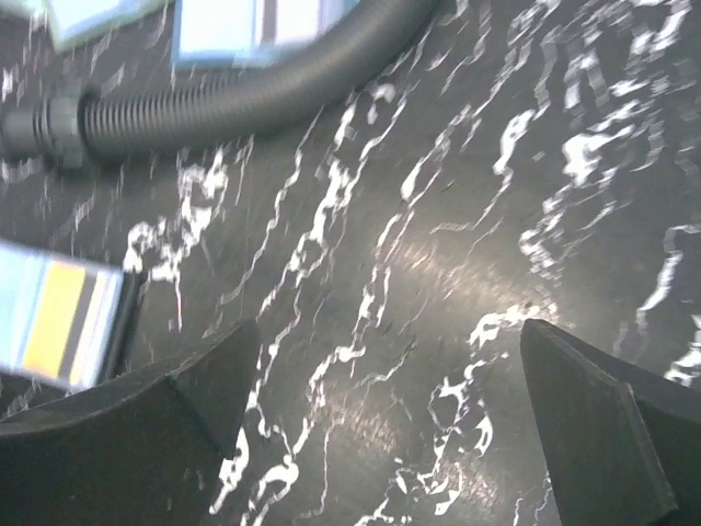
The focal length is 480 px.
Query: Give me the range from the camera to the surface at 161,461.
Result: 9.1 cm
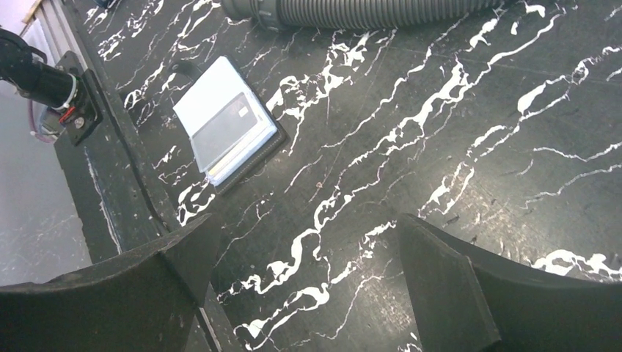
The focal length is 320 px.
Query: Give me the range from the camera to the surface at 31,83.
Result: 46.5 cm
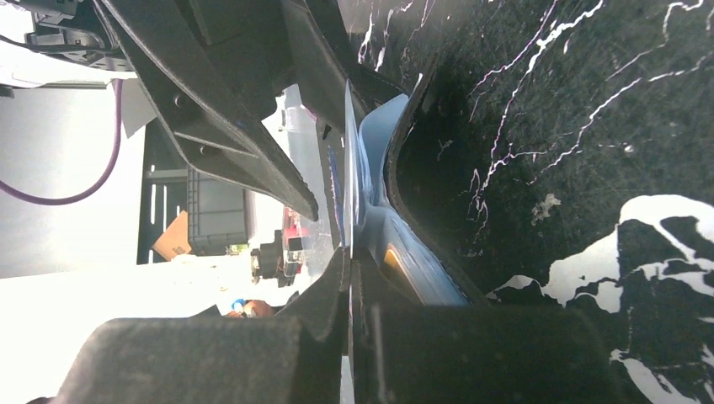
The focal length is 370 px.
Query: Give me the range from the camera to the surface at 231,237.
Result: 225.2 cm
